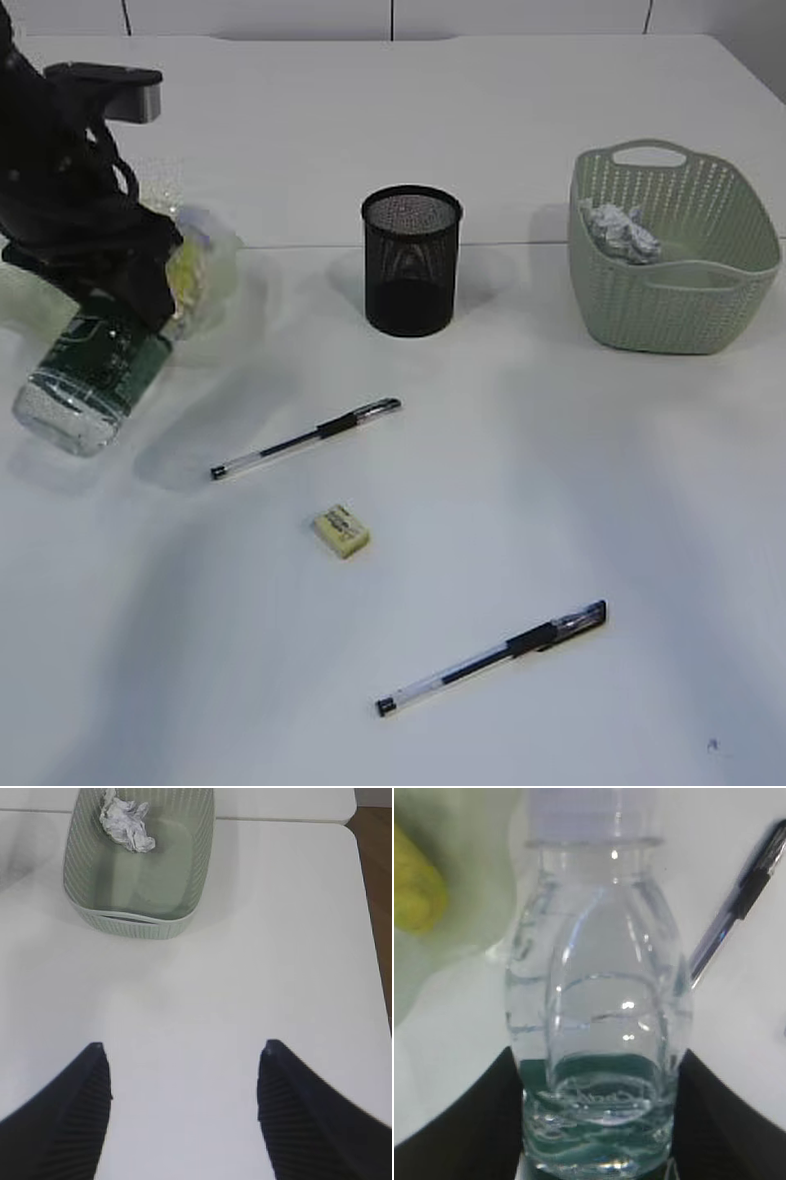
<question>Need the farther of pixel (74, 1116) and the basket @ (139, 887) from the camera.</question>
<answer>the basket @ (139, 887)</answer>
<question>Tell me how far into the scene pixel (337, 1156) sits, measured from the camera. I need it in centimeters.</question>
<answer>approximately 6.6 cm</answer>
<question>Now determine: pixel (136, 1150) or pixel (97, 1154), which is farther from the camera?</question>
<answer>pixel (136, 1150)</answer>
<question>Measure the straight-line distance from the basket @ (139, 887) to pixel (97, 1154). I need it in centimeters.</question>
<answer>approximately 44.8 cm</answer>
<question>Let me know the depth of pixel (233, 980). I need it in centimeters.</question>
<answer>approximately 49.8 cm</answer>
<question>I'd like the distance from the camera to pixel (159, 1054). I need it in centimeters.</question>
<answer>approximately 46.6 cm</answer>
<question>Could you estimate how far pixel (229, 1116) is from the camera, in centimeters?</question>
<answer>approximately 45.6 cm</answer>
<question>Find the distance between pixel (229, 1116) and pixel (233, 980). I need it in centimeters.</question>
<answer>approximately 15.8 cm</answer>
